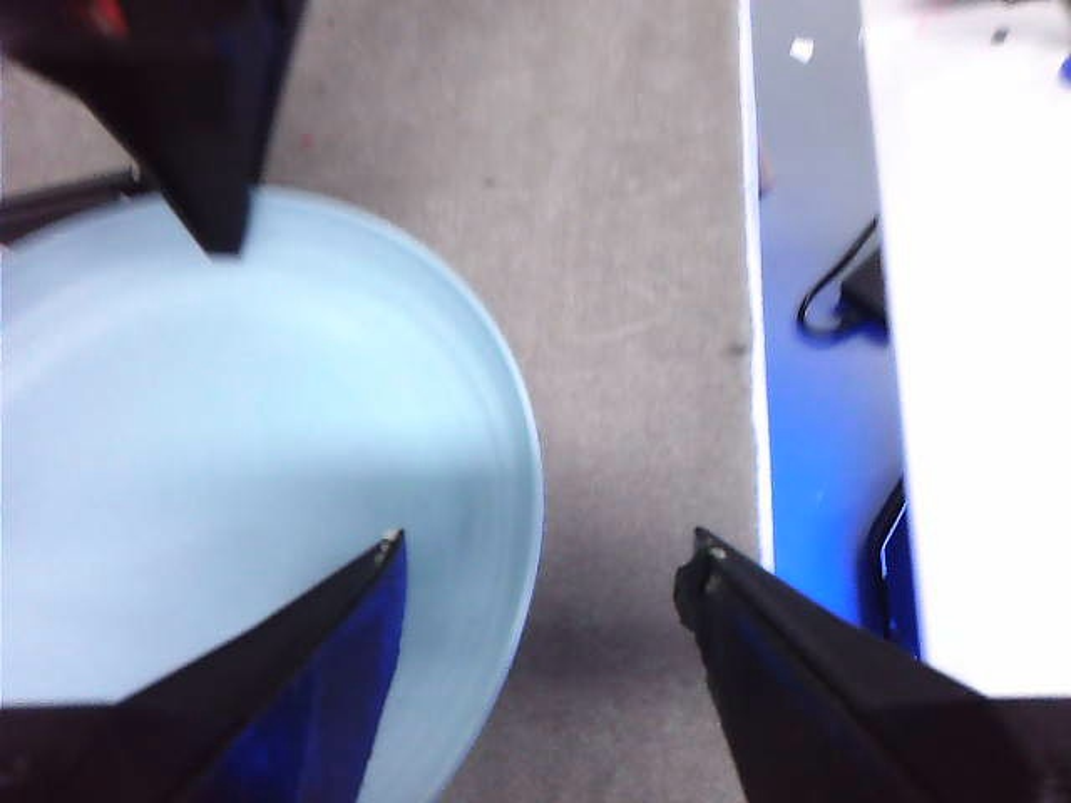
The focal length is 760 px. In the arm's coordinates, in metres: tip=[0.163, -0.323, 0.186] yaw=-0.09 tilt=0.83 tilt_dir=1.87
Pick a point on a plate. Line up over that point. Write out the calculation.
Plate: pixel (218, 502)
Where the gripper would land: (735, 641)
Error right in the image ≈ -0.114 m
Error up in the image ≈ 0.031 m
Image right, in the arm's axes = (cos(yaw), sin(yaw)) = (cos(-0.09), sin(-0.09)) = (0.996, -0.090)
Image up, in the arm's axes = (-sin(yaw), cos(yaw)) = (0.090, 0.996)
Move = error right × image right + error up × image up = -0.114 × (0.996, -0.090) + 0.031 × (0.090, 0.996) = (-0.111, 0.041) m
Target = tip + move = (0.163, -0.323) + (-0.111, 0.041) = (0.052, -0.282) m
Length of the move = √((-0.111)² + 0.041²) = 0.118 m
Already lined up (within 0.02 m)? 0.118 ≥ 0.02, so no
